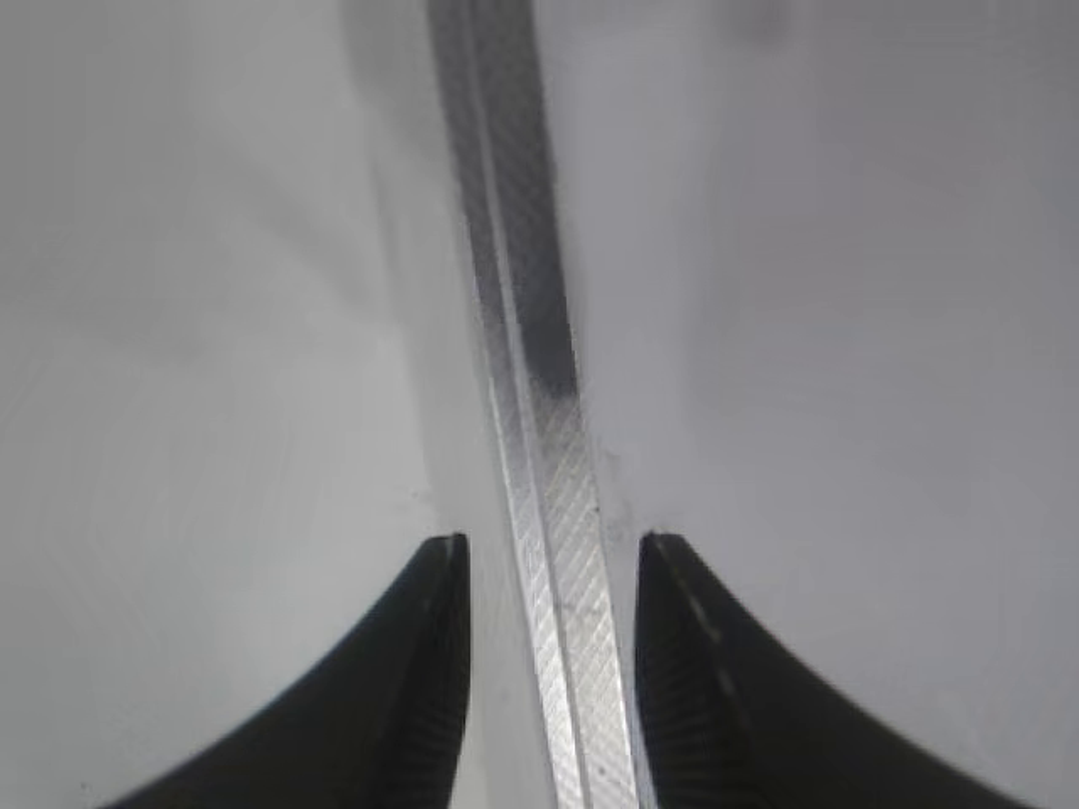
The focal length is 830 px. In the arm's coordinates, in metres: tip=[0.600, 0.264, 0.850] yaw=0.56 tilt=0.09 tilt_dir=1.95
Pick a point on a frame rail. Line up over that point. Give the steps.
Frame rail: at (540, 506)
Where the gripper would land: (551, 488)
Error right in the image ≈ -0.001 m
Error up in the image ≈ -0.004 m
Image right, in the arm's axes = (cos(yaw), sin(yaw)) = (cos(0.56), sin(0.56)) = (0.847, 0.531)
Image up, in the arm's axes = (-sin(yaw), cos(yaw)) = (-0.531, 0.847)
Move = error right × image right + error up × image up = -0.001 × (0.847, 0.531) + (-0.004) × (-0.531, 0.847) = (0.001, -0.004) m
Goal = tip + move = (0.600, 0.264) + (0.001, -0.004) = (0.601, 0.260) m
Length of the move = √(0.001² + (-0.004)²) = 0.004 m
Already lined up (within 0.02 m)? 0.004 < 0.02, so yes
